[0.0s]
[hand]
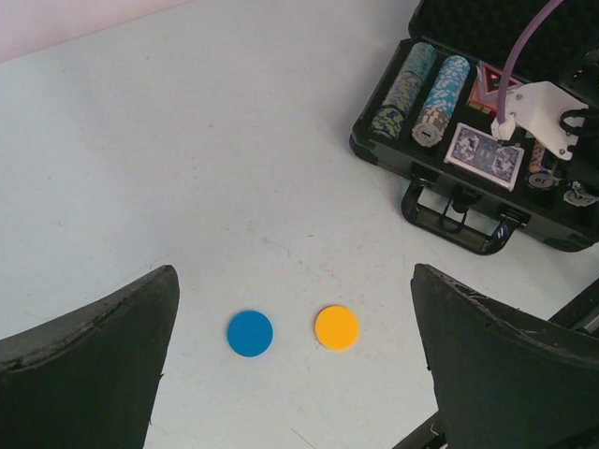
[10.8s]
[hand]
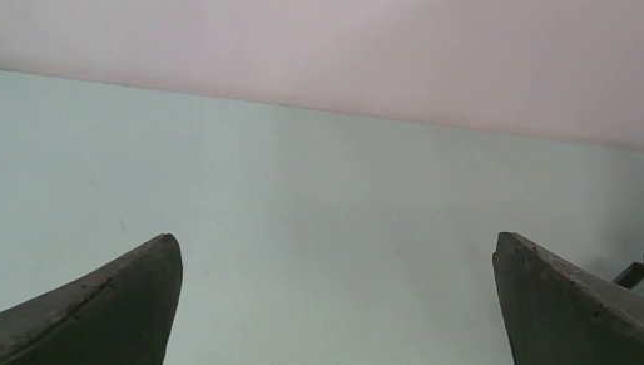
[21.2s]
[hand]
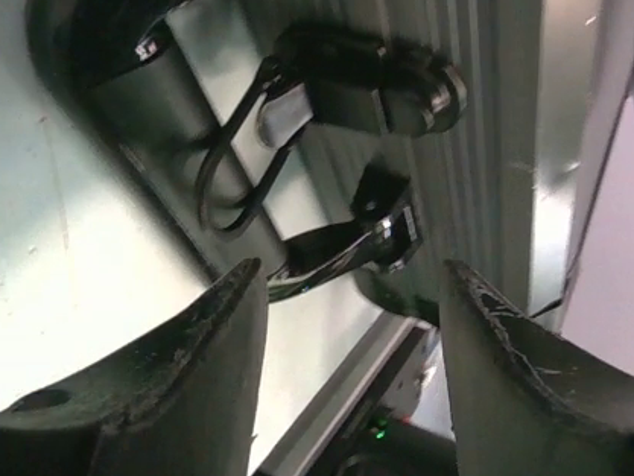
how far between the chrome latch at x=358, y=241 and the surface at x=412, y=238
Roughly 0.025 m.
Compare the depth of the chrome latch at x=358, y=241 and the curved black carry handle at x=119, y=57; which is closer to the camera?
The curved black carry handle.
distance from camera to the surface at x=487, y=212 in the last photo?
Roughly 0.202 m.
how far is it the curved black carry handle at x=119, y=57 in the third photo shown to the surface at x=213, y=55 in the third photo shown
Roughly 0.058 m.
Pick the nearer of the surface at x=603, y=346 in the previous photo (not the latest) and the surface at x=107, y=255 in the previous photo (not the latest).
The surface at x=603, y=346 in the previous photo (not the latest).
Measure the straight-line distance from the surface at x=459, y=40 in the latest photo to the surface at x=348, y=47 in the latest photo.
Roughly 0.029 m.
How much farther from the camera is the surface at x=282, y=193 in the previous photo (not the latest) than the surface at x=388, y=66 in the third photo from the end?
0.101 m.
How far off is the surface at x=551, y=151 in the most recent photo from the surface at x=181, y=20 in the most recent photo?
Roughly 0.102 m.
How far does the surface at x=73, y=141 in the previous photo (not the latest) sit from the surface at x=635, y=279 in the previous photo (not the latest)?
Roughly 0.702 m.
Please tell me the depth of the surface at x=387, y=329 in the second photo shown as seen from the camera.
Roughly 0.582 m.
